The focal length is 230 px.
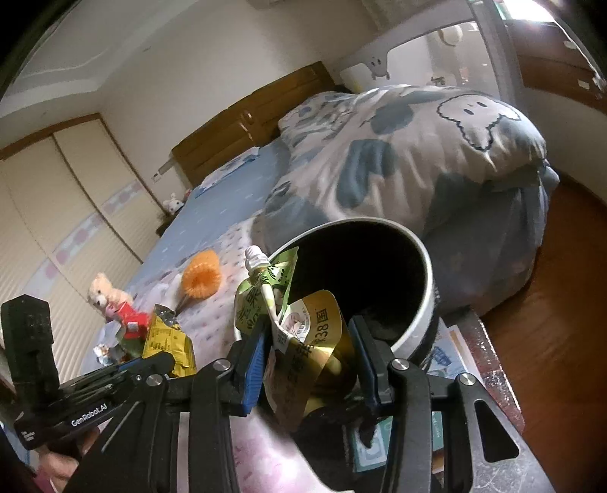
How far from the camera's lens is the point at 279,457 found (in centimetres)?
13.3

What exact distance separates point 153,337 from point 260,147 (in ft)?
7.235

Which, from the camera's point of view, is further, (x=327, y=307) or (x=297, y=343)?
(x=327, y=307)

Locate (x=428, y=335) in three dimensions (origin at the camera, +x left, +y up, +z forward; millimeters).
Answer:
(-96, -61, 165)

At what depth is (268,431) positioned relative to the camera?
0.495 ft

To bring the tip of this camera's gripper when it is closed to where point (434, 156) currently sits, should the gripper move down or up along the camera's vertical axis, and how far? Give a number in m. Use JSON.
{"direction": "up", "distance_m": 0.184}

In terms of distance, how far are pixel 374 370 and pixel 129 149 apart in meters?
3.026

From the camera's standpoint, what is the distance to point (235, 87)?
5.582 ft

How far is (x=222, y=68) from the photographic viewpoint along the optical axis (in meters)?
1.563

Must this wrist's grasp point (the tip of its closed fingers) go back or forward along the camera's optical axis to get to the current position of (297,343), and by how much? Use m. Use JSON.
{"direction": "back", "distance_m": 0.032}

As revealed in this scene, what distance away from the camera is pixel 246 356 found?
82mm

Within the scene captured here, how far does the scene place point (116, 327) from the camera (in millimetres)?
508

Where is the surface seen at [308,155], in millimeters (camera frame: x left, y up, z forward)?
(1, 255, 532)

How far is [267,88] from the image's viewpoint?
1.722 metres

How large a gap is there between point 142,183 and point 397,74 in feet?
8.860

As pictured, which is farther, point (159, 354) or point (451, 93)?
point (451, 93)

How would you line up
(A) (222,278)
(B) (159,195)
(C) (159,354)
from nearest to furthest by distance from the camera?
(C) (159,354) → (A) (222,278) → (B) (159,195)

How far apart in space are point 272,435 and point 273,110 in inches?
90.96

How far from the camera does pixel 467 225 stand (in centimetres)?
35.3

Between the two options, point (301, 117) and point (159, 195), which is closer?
point (301, 117)

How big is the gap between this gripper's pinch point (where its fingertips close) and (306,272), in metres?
0.174

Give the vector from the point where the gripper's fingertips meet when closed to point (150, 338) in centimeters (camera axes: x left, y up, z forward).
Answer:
(13.9, -3.2, 3.1)

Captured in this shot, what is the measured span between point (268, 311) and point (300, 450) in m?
0.147

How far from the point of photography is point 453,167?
0.868 ft

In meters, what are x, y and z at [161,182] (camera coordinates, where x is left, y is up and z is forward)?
(1.676, 0.875, 2.166)

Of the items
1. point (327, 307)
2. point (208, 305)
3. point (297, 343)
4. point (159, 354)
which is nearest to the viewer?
point (297, 343)

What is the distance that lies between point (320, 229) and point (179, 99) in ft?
8.150
